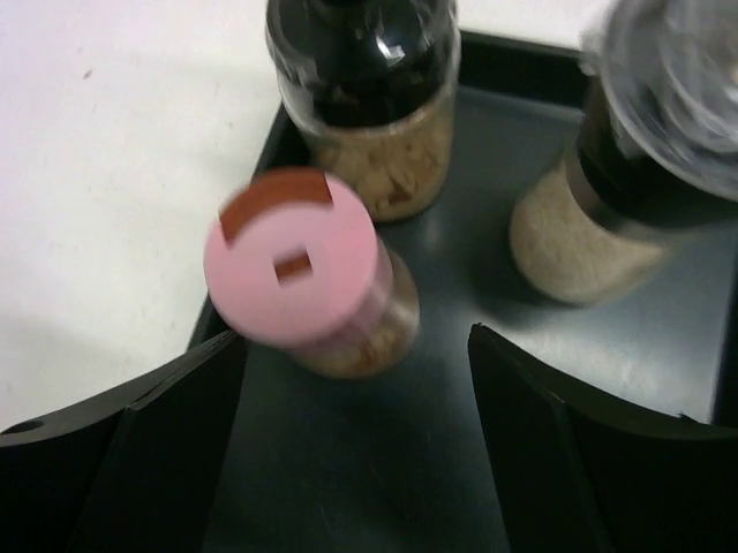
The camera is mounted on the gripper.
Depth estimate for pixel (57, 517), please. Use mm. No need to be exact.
63

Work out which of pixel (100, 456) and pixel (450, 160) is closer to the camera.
pixel (100, 456)

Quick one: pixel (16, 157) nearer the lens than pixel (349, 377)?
no

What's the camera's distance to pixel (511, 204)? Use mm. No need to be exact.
222

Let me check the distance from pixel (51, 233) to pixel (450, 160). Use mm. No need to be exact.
223

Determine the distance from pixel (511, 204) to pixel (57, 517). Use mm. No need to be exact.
207

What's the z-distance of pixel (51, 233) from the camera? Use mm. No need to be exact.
251

